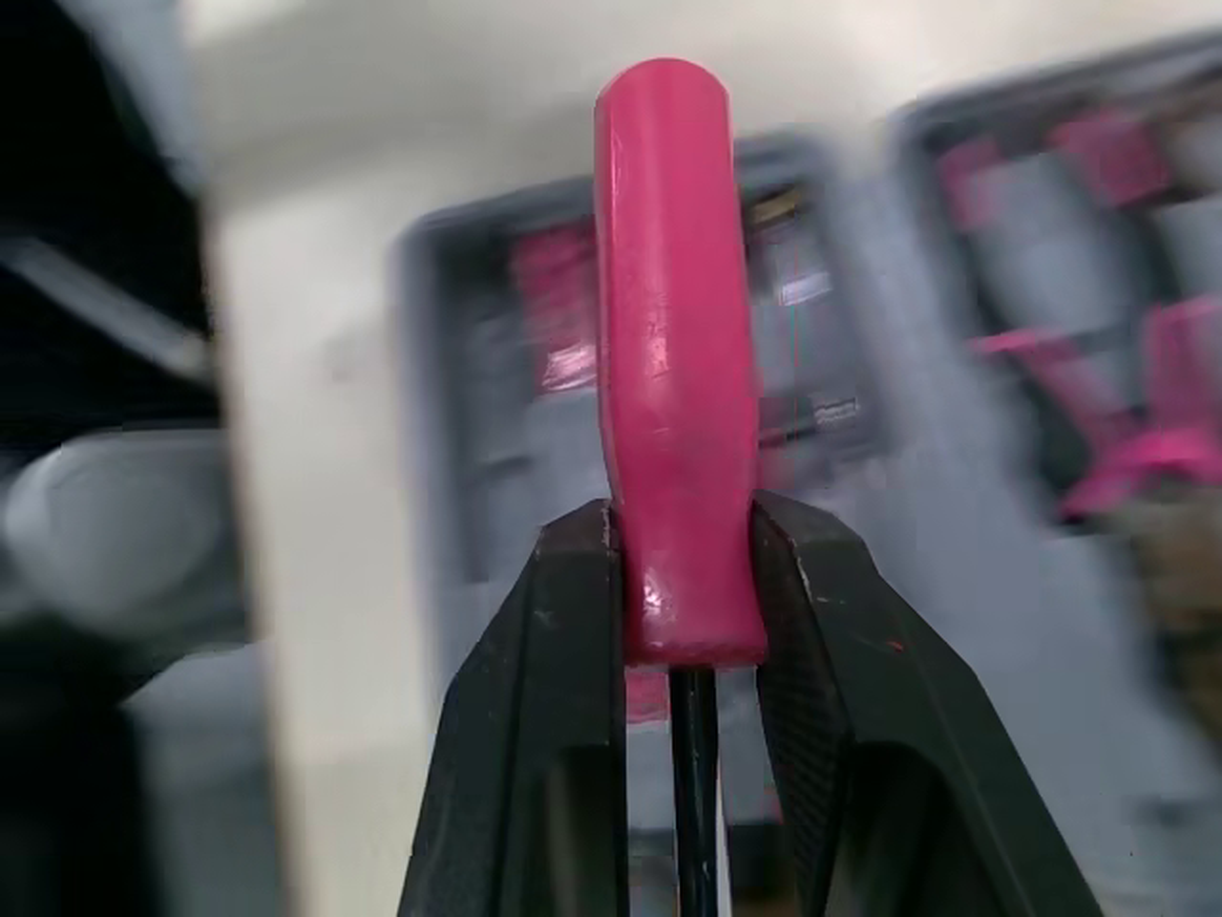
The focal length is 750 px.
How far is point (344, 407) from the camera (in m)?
0.21
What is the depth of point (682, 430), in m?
0.09
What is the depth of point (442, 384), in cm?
18.6
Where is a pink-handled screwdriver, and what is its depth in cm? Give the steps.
Location: (665, 325)
Edge pixels: (613, 491), (753, 484)
Apparent size = √((753 − 613)² + (491 − 484)²) = 140 px
Real size ≈ 1.7 cm
Depth = focal length × real size ÷ apparent size = 750 × 1.7 ÷ 140 = 9.1 cm
